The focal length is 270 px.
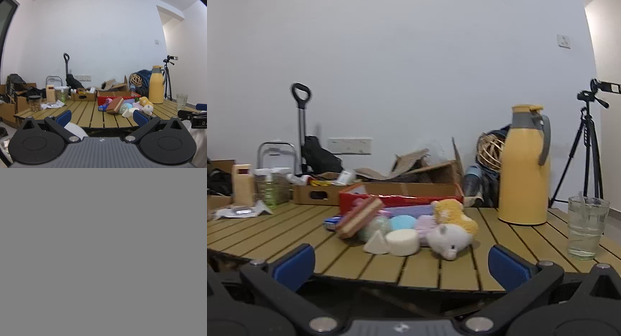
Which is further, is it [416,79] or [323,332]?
[416,79]

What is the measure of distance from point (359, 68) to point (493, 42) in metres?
0.778

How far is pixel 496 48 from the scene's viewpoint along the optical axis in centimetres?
135.6

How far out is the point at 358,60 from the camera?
142.3 cm

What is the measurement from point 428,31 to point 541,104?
75.4 centimetres

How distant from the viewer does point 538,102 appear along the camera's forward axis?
4.429ft

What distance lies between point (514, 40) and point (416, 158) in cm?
93.9

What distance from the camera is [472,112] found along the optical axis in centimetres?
138.7

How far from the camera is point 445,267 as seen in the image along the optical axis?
40.9 cm

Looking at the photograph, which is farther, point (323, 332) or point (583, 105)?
point (583, 105)

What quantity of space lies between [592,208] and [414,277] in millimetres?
320

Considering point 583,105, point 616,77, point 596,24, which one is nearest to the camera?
point 583,105

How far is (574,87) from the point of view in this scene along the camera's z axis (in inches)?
52.09

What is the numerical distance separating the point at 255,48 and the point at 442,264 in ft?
6.013

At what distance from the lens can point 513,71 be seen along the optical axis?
1.355 meters

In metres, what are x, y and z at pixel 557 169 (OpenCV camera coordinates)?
(0.816, 0.002, 1.354)

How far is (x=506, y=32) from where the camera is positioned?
1.344 meters

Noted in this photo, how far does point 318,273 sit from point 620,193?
9.113 ft

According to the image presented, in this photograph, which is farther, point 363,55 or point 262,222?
point 363,55

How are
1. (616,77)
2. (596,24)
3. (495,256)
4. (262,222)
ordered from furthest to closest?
(596,24), (616,77), (262,222), (495,256)

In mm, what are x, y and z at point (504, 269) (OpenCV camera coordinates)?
(43, 47, 114)

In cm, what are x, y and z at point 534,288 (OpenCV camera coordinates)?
(3.7, 3.6, 7.0)

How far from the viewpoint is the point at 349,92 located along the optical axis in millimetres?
1442
